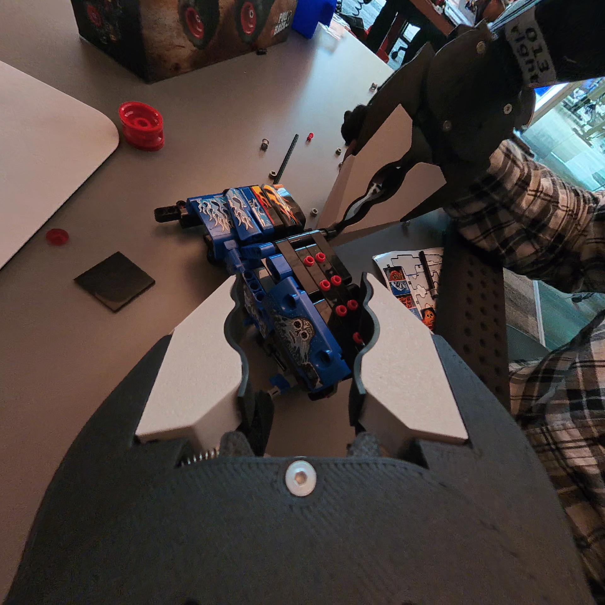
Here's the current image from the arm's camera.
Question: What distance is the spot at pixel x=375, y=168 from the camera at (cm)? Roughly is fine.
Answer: 17 centimetres

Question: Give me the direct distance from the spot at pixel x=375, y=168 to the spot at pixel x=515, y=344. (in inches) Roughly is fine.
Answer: 19 inches

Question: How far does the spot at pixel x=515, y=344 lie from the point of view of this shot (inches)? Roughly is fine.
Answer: 19 inches

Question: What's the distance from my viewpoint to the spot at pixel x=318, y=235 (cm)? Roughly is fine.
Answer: 15 centimetres

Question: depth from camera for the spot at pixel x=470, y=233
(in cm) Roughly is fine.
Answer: 33 centimetres

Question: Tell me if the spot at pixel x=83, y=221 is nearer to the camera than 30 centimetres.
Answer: Yep

